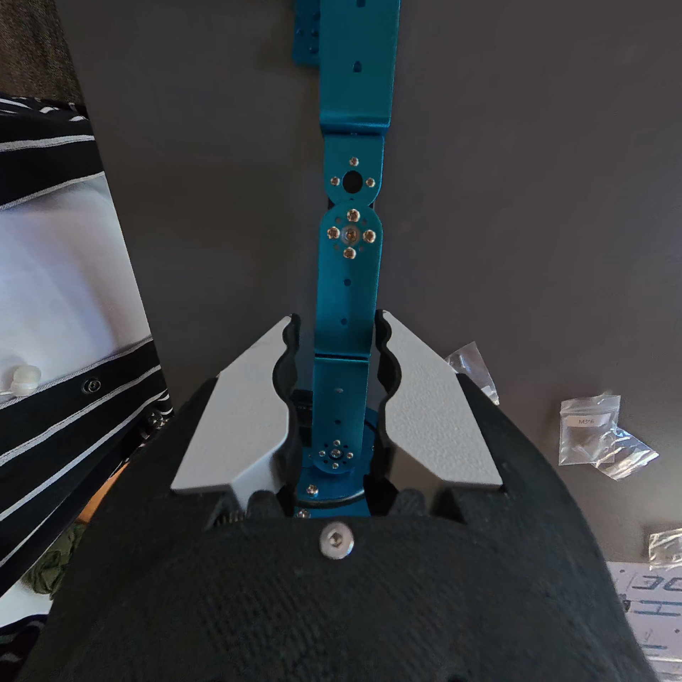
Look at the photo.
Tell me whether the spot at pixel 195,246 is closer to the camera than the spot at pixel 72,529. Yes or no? yes
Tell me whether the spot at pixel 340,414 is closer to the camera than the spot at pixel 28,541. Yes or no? yes
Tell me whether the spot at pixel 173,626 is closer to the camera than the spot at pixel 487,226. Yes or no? yes
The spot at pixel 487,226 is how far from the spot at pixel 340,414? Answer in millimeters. 141
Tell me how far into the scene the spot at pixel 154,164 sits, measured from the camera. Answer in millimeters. 167
